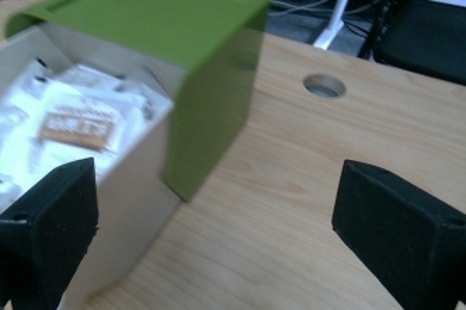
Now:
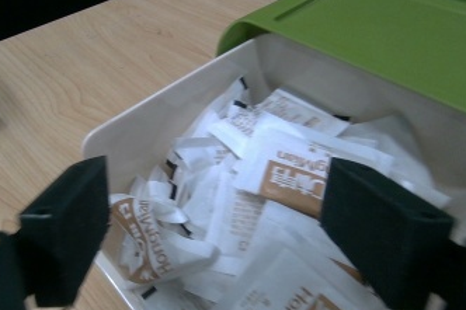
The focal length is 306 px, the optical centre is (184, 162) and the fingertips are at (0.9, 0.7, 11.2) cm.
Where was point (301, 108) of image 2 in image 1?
[89, 75]
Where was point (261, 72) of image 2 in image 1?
[61, 52]
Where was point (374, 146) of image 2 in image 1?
[136, 93]
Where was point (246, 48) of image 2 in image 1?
[35, 34]
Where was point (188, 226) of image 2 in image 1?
out of view
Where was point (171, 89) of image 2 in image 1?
out of view
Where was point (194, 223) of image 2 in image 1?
[1, 172]
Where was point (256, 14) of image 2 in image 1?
[35, 8]
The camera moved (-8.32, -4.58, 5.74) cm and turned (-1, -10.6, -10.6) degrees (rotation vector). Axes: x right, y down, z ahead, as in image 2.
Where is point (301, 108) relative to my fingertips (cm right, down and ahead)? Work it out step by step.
In image 1: (89, 75)
Lens distortion: small
Corrected for the turn = (89, 75) rotated by (1, 10.6, 10.6) degrees = (165, 62)
Disparity in x = 165 − 301 = -136 px
Pixels from centre = 165 − 184 = -19 px
Depth = (focal length × move right − pixels from centre × move ahead) / disparity = (306 × (-8.32) − (-19) × 5.74) / (-136) = (-2545.92 − (-109.06)) / (-136) = -2436.86 / (-136) = 17.9 cm
Right of the camera = (x − centre x) × depth / focal length = (301 − 184) × 17.9 / 306 = 6.8 cm
Down from the camera = (y − centre y) × depth / focal length = (108 − 162) × 17.9 / 306 = -3.2 cm
From the fingertips = (right, down, depth) − fingertips = (6.8, -3.2, 17.9) − (0.9, 0.7, 11.2) = (5.9, -3.9, 6.7) cm
Would the fingertips close on that exact spot? no
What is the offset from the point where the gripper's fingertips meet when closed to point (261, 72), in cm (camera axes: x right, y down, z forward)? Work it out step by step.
In image 1: (61, 52)
Lens distortion: small
Corrected for the turn = (61, 52) rotated by (1, 10.6, 10.6) degrees = (143, 37)
Disparity in x = 143 − 261 = -118 px
Pixels from centre = 143 − 184 = -41 px
Depth = (focal length × move right − pixels from centre × move ahead) / disparity = (306 × (-8.32) − (-41) × 5.74) / (-118) = (-2545.92 − (-235.34)) / (-118) = -2310.58 / (-118) = 19.6 cm
Right of the camera = (x − centre x) × depth / focal length = (261 − 184) × 19.6 / 306 = 4.9 cm
Down from the camera = (y − centre y) × depth / focal length = (72 − 162) × 19.6 / 306 = -5.8 cm
From the fingertips = (right, down, depth) − fingertips = (4.9, -5.8, 19.6) − (0.9, 0.7, 11.2) = (4.0, -6.5, 8.4) cm
Would the fingertips close on that exact spot? no
